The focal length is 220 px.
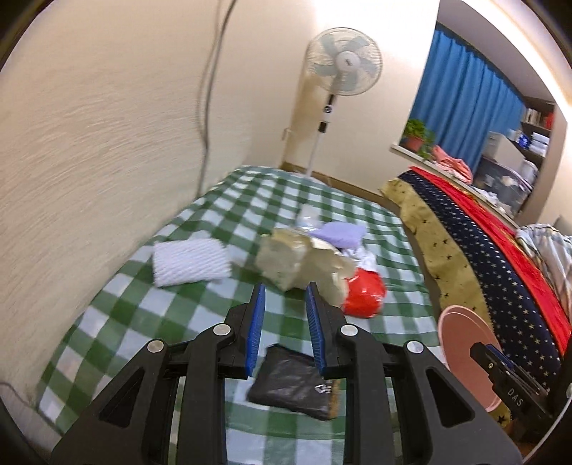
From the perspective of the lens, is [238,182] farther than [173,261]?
Yes

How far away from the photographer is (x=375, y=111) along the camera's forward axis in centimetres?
129.7

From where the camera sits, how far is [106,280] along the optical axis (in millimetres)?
197

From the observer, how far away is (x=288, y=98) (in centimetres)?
95.7

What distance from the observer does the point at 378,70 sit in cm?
93.2

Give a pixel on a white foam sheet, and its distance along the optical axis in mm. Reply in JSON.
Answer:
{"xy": [190, 261], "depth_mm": 228}

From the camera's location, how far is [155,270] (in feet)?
0.654

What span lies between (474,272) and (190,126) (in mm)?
725

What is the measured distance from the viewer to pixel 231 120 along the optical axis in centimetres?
42.9

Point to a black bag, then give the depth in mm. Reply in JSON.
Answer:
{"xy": [293, 383], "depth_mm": 176}

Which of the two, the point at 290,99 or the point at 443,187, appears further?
the point at 290,99

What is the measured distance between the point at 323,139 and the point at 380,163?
1.535ft

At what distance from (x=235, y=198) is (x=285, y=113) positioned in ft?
2.708

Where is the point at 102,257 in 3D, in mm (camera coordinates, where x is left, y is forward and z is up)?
(210, 185, -27)

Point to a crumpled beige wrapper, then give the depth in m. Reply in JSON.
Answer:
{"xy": [297, 261], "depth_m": 0.246}

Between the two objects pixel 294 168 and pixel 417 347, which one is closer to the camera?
pixel 417 347

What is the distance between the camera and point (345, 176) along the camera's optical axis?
1.596m

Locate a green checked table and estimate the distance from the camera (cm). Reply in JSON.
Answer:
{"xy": [200, 229], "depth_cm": 30.6}

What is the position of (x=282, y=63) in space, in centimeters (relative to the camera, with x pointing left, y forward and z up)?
(1.4, 60.0, 59.2)

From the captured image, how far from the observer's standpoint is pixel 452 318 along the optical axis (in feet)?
1.139

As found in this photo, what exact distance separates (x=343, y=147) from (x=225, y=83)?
1.314 m

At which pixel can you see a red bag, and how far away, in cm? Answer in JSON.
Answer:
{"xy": [365, 293], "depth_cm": 27.4}
